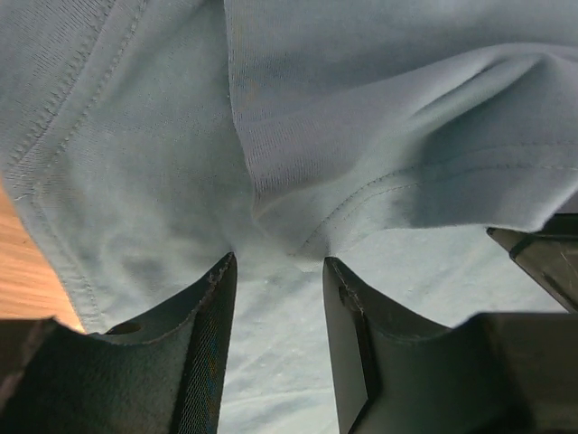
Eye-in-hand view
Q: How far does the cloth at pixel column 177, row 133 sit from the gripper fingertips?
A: approx. 2.6 in
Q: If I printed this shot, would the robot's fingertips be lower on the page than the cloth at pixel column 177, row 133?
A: yes
